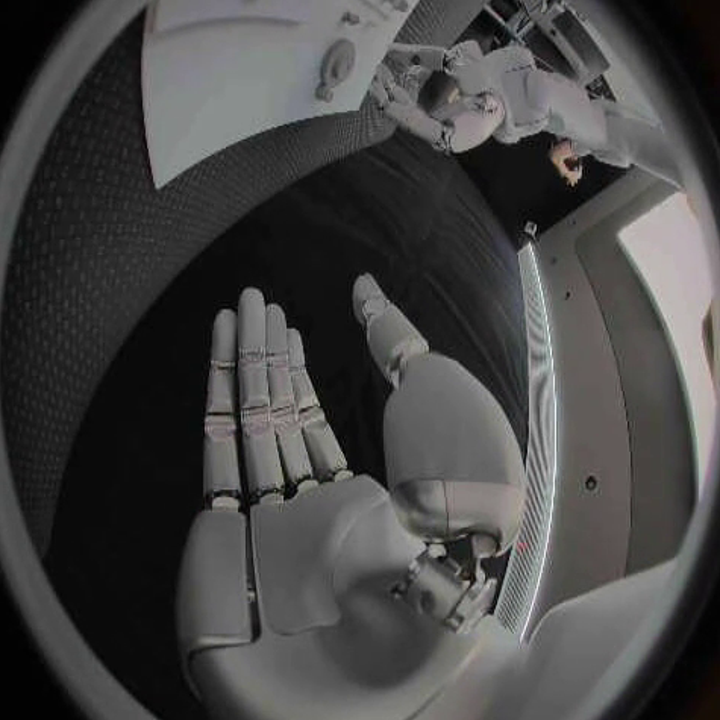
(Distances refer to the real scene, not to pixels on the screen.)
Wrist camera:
The Euclidean distance from the spot at [296, 170] to the spot at [282, 159] measures 66 mm.
The camera is separated from the spot at [282, 159] by 252 mm.
The spot at [247, 169] lies at roughly 201 mm from the camera.
The camera's distance to the spot at [269, 178] comes out to 256 mm.
Measured point to point, the spot at [219, 222] and the spot at [247, 169] are 70 mm apart.
Looking through the camera, the spot at [296, 170] is about 310 mm away.
